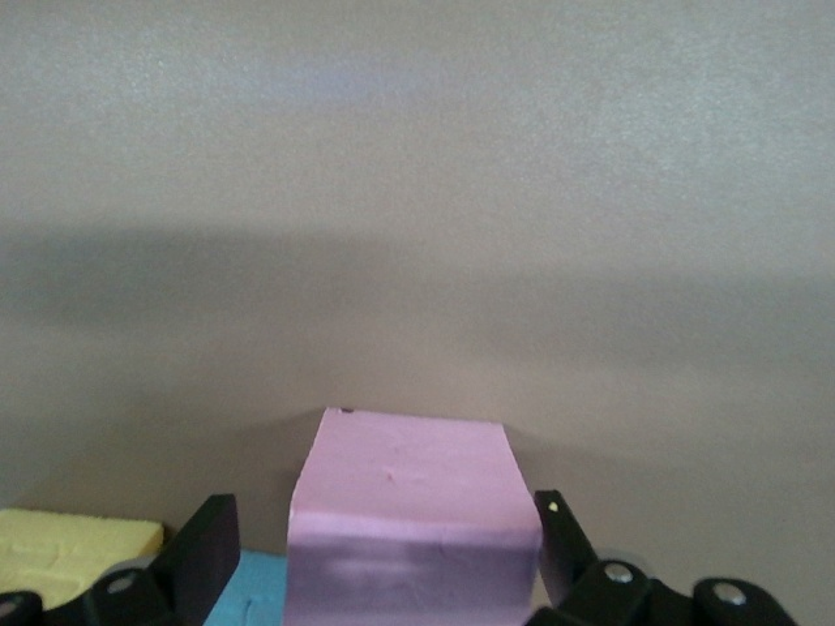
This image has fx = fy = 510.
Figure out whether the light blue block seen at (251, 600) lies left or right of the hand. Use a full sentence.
For alignment with the light blue block seen at (251, 600), the direction of travel is left.

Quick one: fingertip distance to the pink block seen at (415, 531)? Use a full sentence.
The distance from the fingertips to the pink block seen at (415, 531) is 0.045 metres.

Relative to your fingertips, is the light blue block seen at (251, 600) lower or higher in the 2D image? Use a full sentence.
The light blue block seen at (251, 600) is lower in the 2D image.

